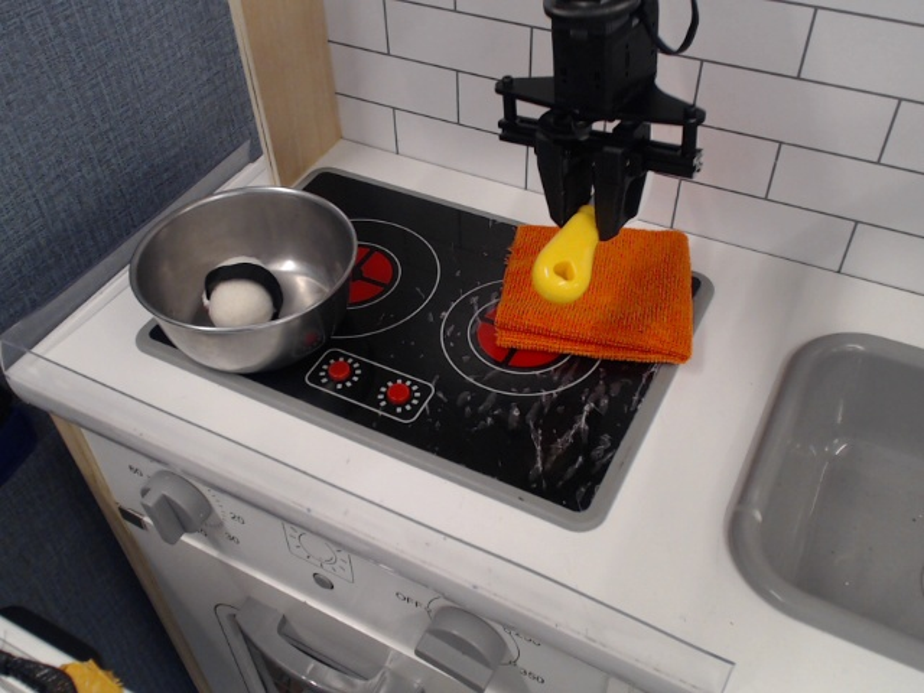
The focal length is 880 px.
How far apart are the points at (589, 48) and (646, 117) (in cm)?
3.8
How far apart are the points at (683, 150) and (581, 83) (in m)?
0.05
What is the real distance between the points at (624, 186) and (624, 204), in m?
0.01
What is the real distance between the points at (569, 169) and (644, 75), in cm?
5.4
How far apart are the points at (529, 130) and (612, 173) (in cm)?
5.1
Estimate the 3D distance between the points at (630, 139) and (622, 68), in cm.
3.0
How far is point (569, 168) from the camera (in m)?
0.42
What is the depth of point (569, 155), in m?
0.41
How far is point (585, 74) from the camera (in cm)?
37.5
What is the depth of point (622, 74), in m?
0.38
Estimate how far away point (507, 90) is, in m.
0.41
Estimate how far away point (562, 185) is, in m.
0.42
